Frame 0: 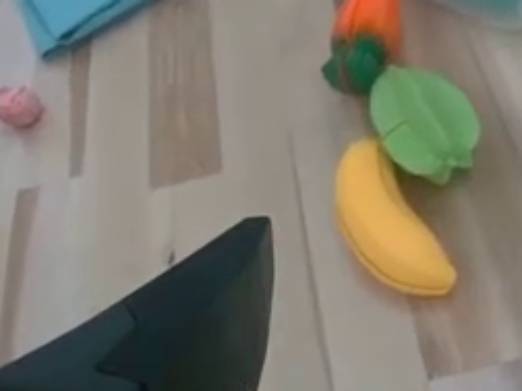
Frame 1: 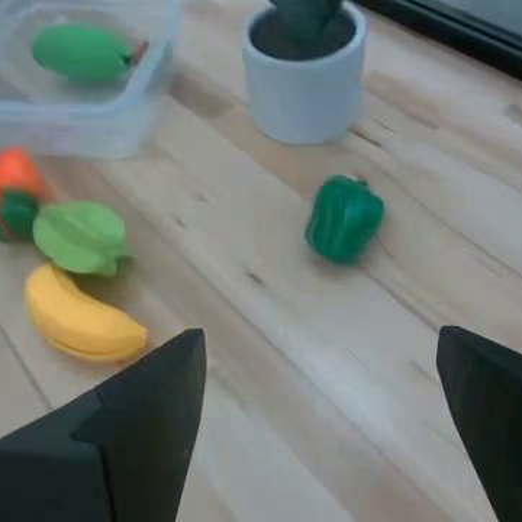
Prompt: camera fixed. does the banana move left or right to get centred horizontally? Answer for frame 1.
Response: Right

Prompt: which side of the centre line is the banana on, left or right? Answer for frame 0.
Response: Right

